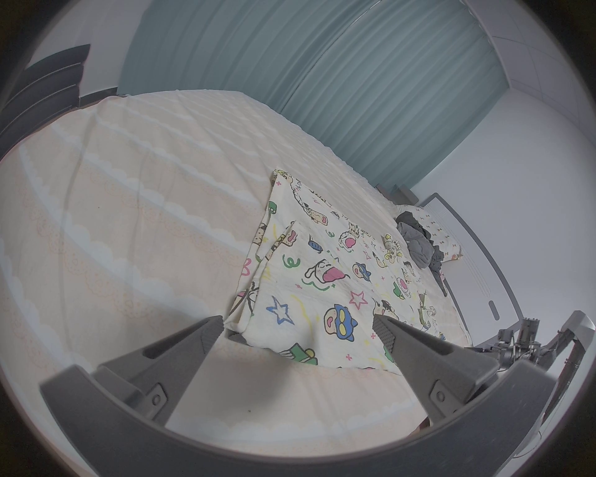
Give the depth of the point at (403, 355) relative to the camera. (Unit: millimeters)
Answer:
~57 mm
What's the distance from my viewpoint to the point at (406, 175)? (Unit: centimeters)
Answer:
~158.7 cm
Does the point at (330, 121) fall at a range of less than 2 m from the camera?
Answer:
yep
